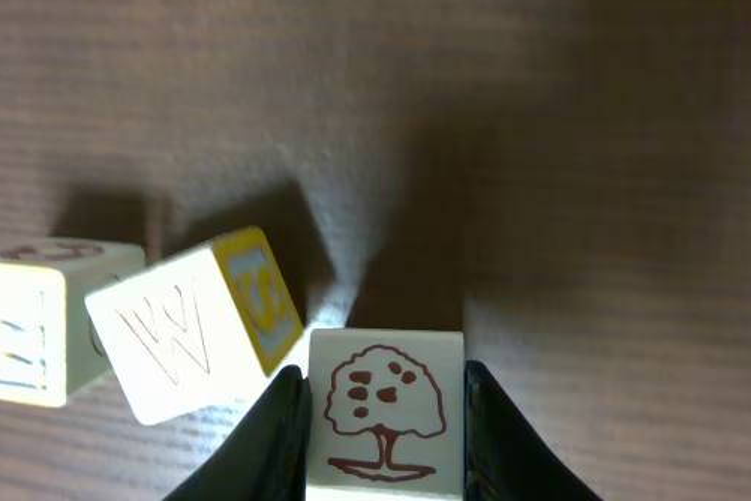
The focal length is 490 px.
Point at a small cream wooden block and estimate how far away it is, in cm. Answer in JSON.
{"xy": [385, 374], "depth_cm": 9.1}
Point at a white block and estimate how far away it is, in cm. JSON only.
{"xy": [195, 320], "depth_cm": 9.9}
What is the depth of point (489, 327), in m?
0.12
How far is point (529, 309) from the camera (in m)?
0.12
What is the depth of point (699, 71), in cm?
10.9
